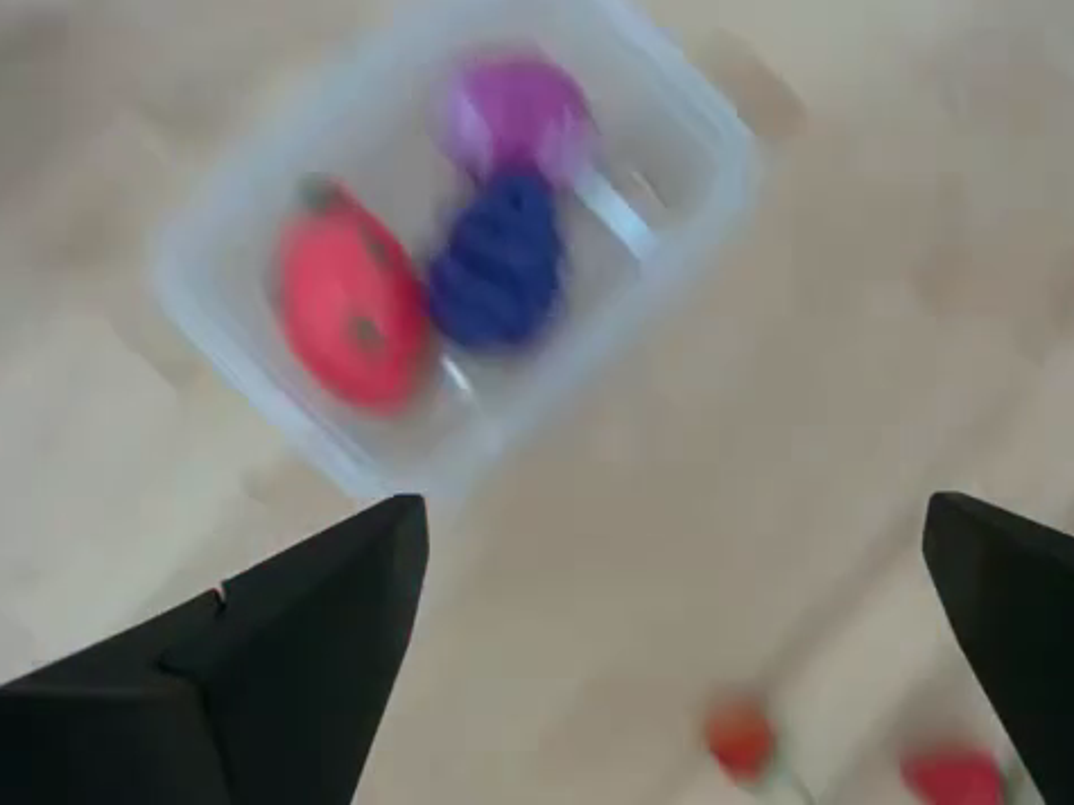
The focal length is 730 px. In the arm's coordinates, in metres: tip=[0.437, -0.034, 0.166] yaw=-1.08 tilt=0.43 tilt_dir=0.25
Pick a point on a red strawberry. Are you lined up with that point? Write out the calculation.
Red strawberry: at (955, 774)
Spot straight below the gripper: (597, 487)
Offset right in the image ≈ 0.130 m
Offset up in the image ≈ -0.107 m
Image right, in the arm's axes = (cos(yaw), sin(yaw)) = (cos(-1.08), sin(-1.08)) = (0.471, -0.882)
Image up, in the arm's axes = (-sin(yaw), cos(yaw)) = (0.882, 0.471)
Move = offset right × image right + offset up × image up = 0.130 × (0.471, -0.882) + (-0.107) × (0.882, 0.471) = (-0.033, -0.165) m
New position = tip + move = (0.437, -0.034) + (-0.033, -0.165) = (0.404, -0.199) m
Distance to move = √((-0.033)² + (-0.165)²) = 0.168 m
Lined up (within 0.02 m)? 0.168 ≥ 0.02, so no
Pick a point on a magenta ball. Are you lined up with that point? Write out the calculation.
Magenta ball: at (516, 114)
Spot straight below the gripper: (597, 487)
Offset right in the image ≈ -0.028 m
Offset up in the image ≈ 0.121 m
Image right, in the arm's axes = (cos(yaw), sin(yaw)) = (cos(-1.08), sin(-1.08)) = (0.471, -0.882)
Image up, in the arm's axes = (-sin(yaw), cos(yaw)) = (0.882, 0.471)
Move = offset right × image right + offset up × image up = -0.028 × (0.471, -0.882) + 0.121 × (0.882, 0.471) = (0.094, 0.082) m
New position = tip + move = (0.437, -0.034) + (0.094, 0.082) = (0.531, 0.048) m
Distance to move = √(0.094² + 0.082²) = 0.125 m
Lined up (within 0.02 m)? 0.125 ≥ 0.02, so no
